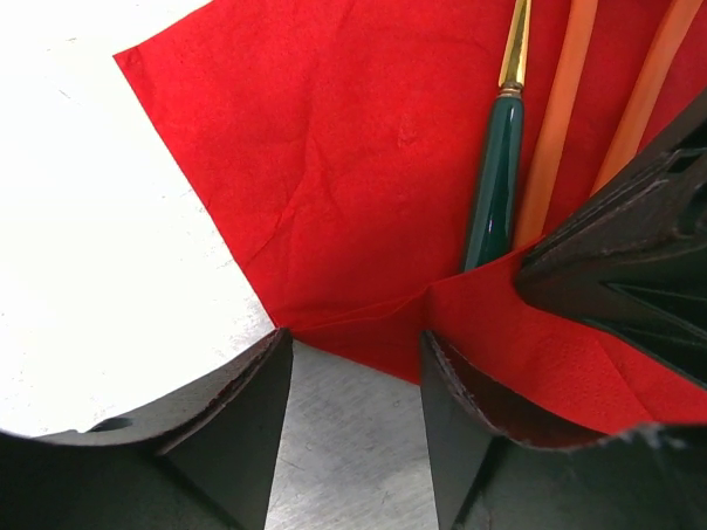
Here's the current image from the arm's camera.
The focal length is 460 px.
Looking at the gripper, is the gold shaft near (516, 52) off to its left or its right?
Easy: right.
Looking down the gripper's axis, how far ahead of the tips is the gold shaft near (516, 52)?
The gold shaft near (516, 52): 6.4cm.
